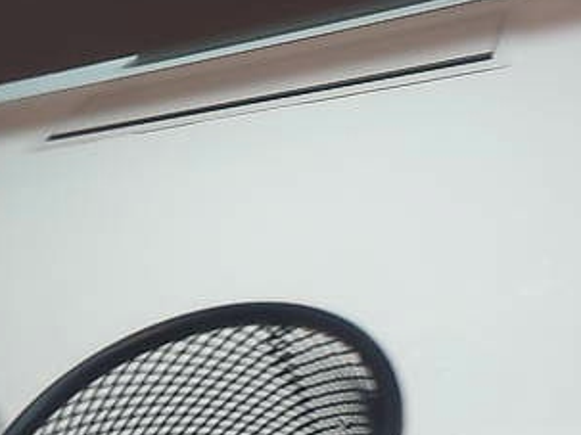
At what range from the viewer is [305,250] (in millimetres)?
438

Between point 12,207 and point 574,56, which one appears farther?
point 12,207

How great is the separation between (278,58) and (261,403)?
55.3 cm

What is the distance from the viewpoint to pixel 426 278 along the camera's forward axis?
0.38 metres

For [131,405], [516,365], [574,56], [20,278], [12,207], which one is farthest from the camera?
[12,207]

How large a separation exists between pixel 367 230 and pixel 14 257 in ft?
0.76

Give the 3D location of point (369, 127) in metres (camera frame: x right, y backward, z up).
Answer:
(0.050, -0.553, 0.057)

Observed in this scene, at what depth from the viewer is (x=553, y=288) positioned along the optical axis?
353mm

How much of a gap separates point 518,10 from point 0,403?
477 mm

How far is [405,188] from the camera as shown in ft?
1.53

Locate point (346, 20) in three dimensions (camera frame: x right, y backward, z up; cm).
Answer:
(4.9, -76.9, 17.3)

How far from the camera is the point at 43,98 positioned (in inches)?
33.94

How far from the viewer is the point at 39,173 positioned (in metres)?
0.66

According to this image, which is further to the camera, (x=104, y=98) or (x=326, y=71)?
(x=104, y=98)

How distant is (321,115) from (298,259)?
18.7 centimetres

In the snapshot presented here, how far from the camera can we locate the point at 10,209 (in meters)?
0.61

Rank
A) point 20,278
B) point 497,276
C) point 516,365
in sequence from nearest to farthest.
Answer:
point 516,365
point 497,276
point 20,278

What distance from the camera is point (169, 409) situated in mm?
221

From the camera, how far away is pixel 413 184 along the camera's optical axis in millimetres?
466

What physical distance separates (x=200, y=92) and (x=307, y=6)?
12.1 centimetres

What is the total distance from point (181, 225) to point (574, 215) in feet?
0.72

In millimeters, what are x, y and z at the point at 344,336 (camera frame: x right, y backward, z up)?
(12, -192, -26)
